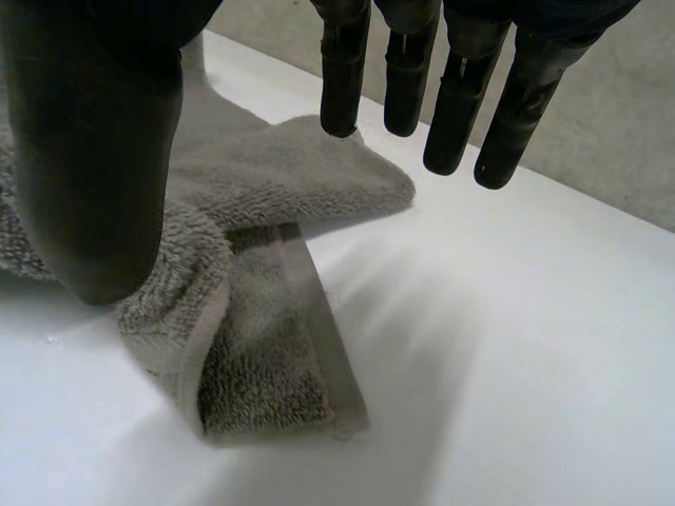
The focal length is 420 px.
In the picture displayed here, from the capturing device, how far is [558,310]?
0.347m

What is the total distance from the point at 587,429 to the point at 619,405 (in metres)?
0.041

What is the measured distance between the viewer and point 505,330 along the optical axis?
31.0 centimetres

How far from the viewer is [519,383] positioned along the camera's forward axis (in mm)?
273

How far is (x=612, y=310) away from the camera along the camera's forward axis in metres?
0.364

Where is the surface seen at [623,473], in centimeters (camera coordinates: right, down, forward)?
(16.6, 12.9, 23.6)

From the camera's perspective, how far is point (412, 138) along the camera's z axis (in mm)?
586

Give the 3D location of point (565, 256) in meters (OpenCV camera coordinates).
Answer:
(0.239, 0.007, 0.425)

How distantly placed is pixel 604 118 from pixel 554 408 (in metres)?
0.462

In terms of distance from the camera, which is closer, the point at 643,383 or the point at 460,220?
the point at 643,383

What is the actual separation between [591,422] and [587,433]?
0.035 ft

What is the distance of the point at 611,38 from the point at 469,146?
213mm

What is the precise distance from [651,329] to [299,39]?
67.8cm

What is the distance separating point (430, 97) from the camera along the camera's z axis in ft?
2.172

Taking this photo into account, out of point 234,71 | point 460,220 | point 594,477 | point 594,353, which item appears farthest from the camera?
point 234,71

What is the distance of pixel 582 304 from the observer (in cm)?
36.3

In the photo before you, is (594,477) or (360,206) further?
(360,206)

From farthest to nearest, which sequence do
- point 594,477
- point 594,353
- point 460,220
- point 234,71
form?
point 234,71
point 460,220
point 594,353
point 594,477

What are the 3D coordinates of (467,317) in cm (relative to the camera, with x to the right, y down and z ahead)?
(10.0, 5.1, 31.1)

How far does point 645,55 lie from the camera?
20.08 inches

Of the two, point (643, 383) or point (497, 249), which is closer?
point (643, 383)

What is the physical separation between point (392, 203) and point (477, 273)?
0.330 ft

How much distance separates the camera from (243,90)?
571 millimetres
